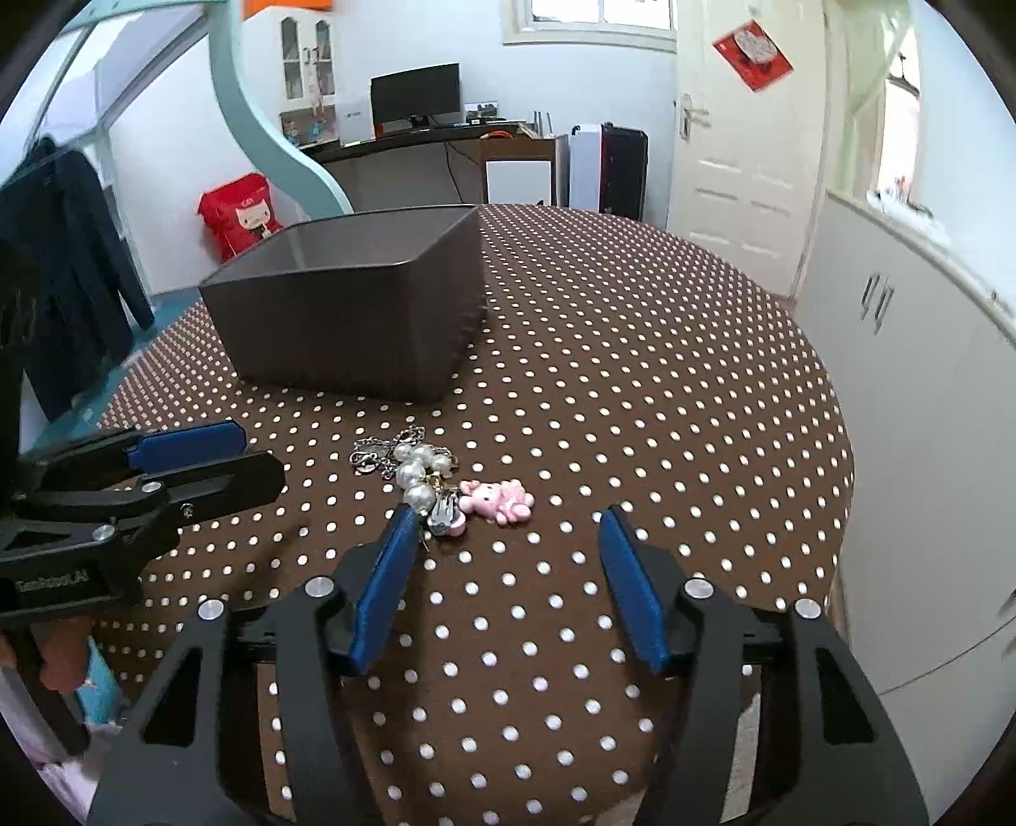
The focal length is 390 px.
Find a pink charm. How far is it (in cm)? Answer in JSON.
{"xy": [502, 503], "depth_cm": 13.5}
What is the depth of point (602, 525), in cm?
11.5
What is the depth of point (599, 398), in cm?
18.0
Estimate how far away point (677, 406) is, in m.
0.173
